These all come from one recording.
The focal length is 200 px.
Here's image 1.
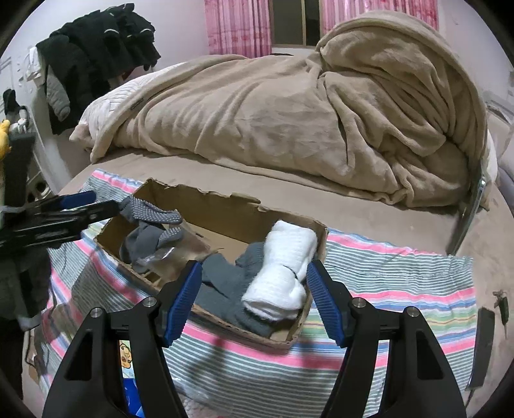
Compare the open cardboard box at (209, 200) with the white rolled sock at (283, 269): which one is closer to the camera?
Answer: the white rolled sock
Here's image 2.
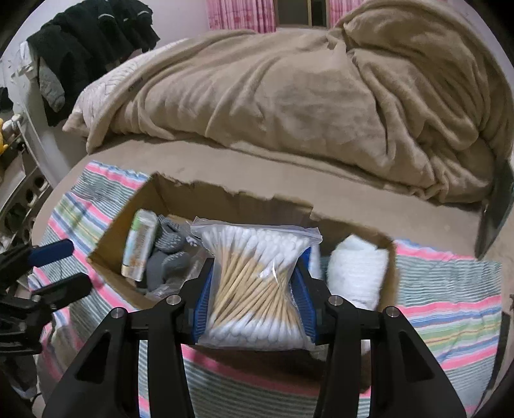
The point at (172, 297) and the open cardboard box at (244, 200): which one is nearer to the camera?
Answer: the point at (172, 297)
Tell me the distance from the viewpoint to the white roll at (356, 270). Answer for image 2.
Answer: 4.5 inches
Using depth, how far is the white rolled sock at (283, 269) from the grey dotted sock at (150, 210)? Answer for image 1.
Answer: 6.3 inches
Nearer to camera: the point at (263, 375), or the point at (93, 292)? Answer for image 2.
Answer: the point at (263, 375)
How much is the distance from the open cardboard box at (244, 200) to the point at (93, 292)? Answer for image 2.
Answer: 8.5 inches
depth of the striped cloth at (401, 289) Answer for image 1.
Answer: 7.3 inches
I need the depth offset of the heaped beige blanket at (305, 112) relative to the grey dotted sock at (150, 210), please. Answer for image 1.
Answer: 4.7 inches
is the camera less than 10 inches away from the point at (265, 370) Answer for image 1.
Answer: yes
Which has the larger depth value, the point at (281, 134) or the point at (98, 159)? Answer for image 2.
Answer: the point at (98, 159)
